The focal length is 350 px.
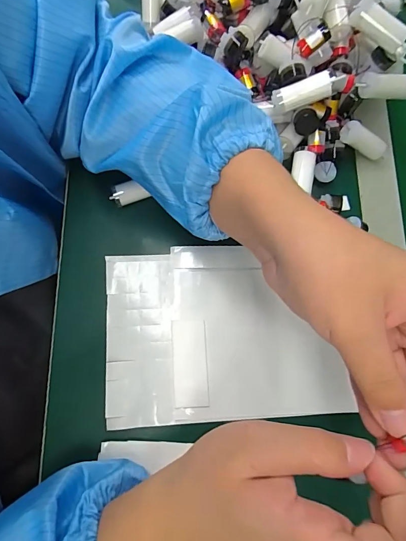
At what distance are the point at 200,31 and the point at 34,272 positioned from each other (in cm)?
27.6

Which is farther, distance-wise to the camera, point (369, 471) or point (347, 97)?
point (347, 97)

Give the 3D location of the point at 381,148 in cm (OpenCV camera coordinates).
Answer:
(17.8, -12.2, 34.6)

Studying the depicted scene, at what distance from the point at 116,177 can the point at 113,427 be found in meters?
0.22

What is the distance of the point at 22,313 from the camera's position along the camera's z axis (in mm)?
294

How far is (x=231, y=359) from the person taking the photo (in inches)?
12.24

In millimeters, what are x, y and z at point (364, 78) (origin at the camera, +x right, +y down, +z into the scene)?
(146, -173, 313)

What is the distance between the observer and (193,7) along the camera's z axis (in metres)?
0.34

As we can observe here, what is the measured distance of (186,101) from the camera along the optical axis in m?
0.22

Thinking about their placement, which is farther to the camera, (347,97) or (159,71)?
(347,97)

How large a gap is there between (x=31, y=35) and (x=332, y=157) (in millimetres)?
270

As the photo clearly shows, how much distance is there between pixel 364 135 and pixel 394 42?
0.07m

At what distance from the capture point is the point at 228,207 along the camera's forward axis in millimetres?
222

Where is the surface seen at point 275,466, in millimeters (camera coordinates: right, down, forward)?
(38, 102, 180)

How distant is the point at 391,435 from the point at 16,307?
0.907 ft

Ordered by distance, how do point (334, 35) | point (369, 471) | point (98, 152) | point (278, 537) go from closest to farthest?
point (278, 537) < point (369, 471) < point (98, 152) < point (334, 35)

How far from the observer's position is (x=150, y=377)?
12.04 inches

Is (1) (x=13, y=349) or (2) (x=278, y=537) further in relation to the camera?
(1) (x=13, y=349)

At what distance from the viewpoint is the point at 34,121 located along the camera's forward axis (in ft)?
0.81

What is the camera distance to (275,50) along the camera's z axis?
302 millimetres

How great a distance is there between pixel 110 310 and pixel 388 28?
0.34 metres

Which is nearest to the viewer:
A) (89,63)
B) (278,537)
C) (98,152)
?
(278,537)

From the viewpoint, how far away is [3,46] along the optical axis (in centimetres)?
20.1
